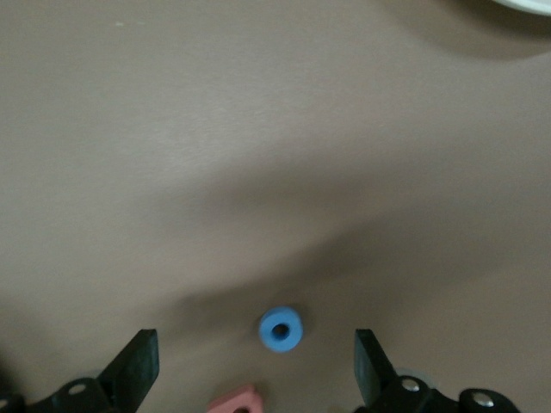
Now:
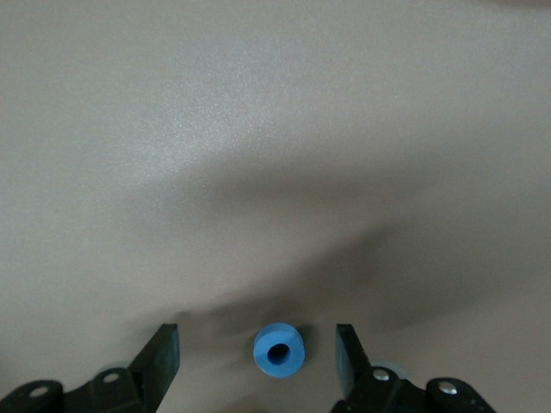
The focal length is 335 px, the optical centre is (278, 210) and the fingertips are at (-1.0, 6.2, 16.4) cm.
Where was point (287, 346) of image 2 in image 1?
[288, 325]
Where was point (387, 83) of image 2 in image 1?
[382, 96]
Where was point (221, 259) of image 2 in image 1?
[228, 249]
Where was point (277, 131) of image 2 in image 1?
[281, 139]
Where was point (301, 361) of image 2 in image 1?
[300, 337]
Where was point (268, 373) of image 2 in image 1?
[270, 349]
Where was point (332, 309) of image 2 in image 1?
[331, 290]
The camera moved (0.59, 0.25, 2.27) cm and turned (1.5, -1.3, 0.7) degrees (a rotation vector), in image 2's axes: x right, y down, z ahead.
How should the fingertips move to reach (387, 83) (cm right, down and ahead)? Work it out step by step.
Match in image 1: (382, 96)
Lens distortion: small
With the camera's turn undone = (382, 96) rotated by (-1.5, 1.3, -0.7) degrees = (388, 104)
Disparity in y = 104 − 83 = 21 px
Pixels from centre = 104 − 210 = -106 px
Depth = (focal length × move down − pixels from centre × move ahead) / disparity = (335 × 0.25 − (-106) × 2.27) / 21 = (83.75 − (-240.62)) / 21 = 324.37 / 21 = 15.4 cm
Right of the camera = (x − centre x) × depth / focal length = (387 − 278) × 15.4 / 335 = 5.0 cm
Down from the camera = (y − centre y) × depth / focal length = (83 − 210) × 15.4 / 335 = -5.8 cm
Offset = (right, down, depth) − fingertips = (5.0, -5.8, 15.4) − (-1.0, 6.2, 16.4) = (6.0, -12.0, -1.0) cm
Between the fingers? no
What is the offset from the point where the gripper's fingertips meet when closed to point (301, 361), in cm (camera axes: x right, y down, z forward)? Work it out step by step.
Match in image 1: (300, 337)
Lens distortion: small
With the camera's turn undone = (300, 337) rotated by (-1.5, 1.3, -0.7) degrees = (310, 347)
Disparity in y = 347 − 361 = -14 px
Pixels from centre = 347 − 210 = 137 px
Depth = (focal length × move down − pixels from centre × move ahead) / disparity = (335 × 0.25 − 137 × 2.27) / (-14) = (83.75 − 310.99) / (-14) = -227.24 / (-14) = 16.2 cm
Right of the camera = (x − centre x) × depth / focal length = (301 − 278) × 16.2 / 335 = 1.1 cm
Down from the camera = (y − centre y) × depth / focal length = (361 − 210) × 16.2 / 335 = 7.3 cm
Offset = (right, down, depth) − fingertips = (1.1, 7.3, 16.2) − (-1.0, 6.2, 16.4) = (2.1, 1.1, -0.2) cm
Between the fingers? maybe
